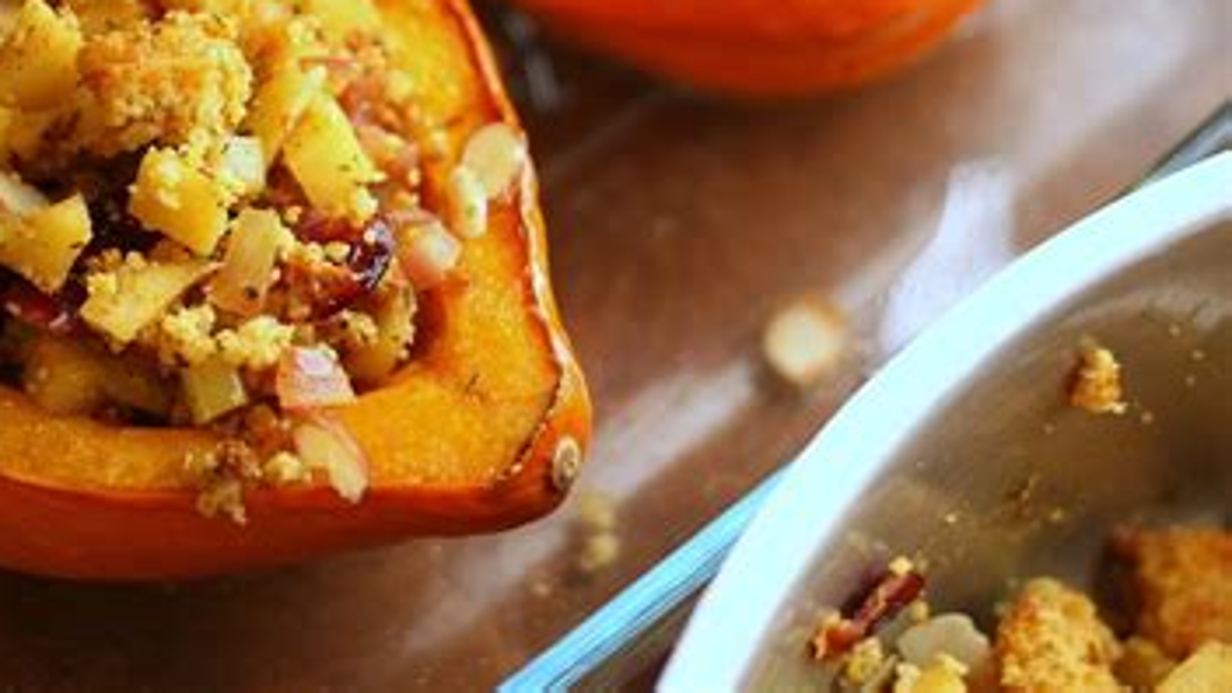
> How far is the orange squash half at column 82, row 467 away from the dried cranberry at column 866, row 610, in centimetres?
10.0
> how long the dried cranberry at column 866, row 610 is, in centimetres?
1.7
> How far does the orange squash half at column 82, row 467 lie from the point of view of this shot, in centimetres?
53.4
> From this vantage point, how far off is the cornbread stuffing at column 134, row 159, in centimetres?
54.1
